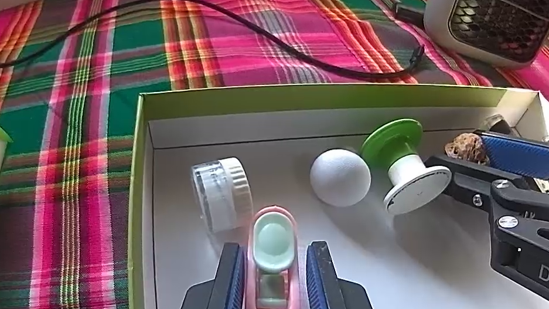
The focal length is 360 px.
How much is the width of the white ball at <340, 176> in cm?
2.5
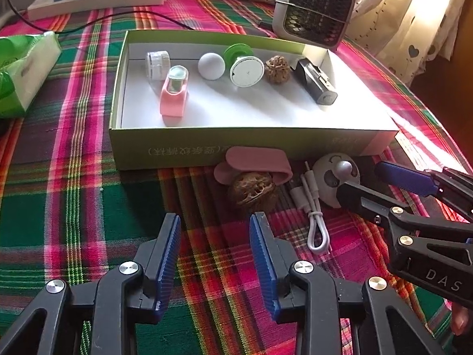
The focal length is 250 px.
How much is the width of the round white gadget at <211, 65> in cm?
2.6
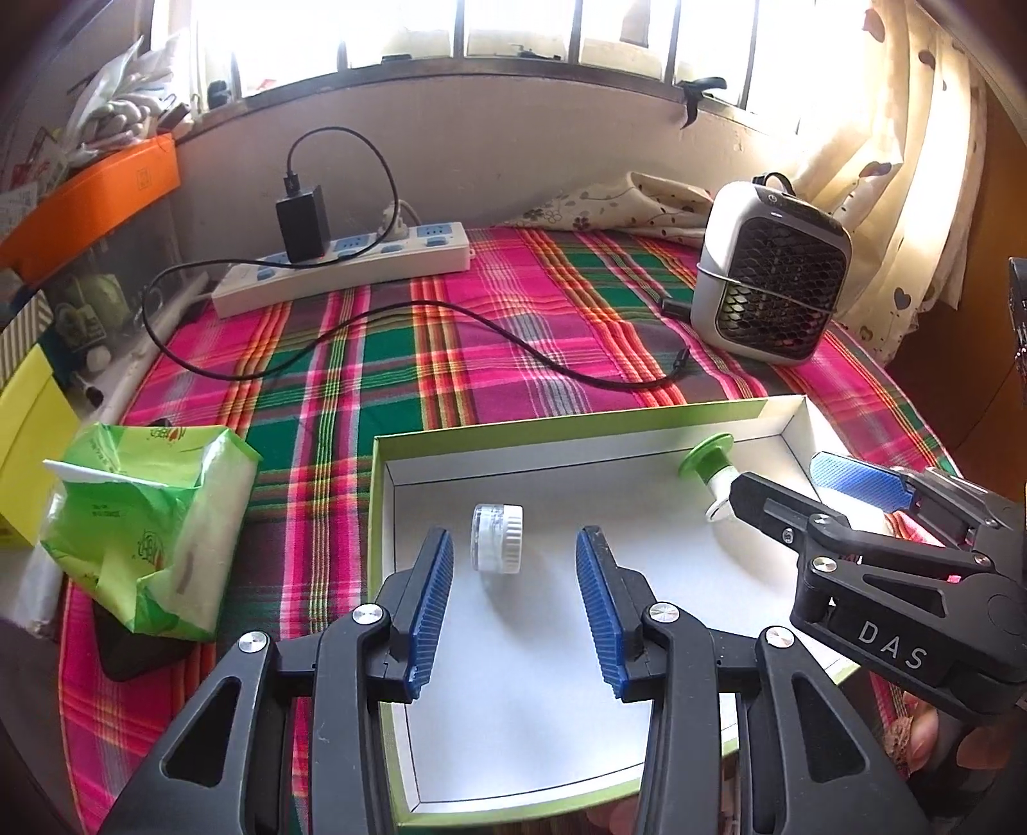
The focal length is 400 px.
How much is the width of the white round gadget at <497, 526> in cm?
1.9
